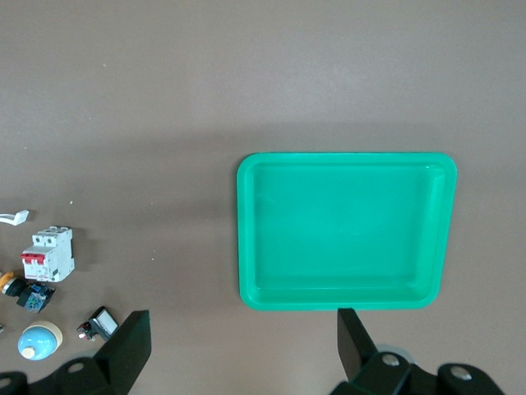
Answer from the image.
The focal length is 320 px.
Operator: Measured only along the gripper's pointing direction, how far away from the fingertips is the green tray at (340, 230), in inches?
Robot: Estimated 14 in.
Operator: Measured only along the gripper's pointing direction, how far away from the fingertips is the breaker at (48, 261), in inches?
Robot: Estimated 12 in.
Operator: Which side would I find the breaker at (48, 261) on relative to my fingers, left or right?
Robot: Left, that's it.
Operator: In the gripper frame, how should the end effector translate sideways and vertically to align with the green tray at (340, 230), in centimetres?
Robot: It's 14 cm right and 3 cm down.
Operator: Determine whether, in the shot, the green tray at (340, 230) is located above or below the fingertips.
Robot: In the shot, the green tray at (340, 230) is above the fingertips.
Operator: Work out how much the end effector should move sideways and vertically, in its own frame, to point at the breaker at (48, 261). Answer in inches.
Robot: Move the gripper 12 in left and 3 in down.
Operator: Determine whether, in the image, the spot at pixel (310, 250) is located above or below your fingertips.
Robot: In the image, the spot at pixel (310, 250) is above the fingertips.
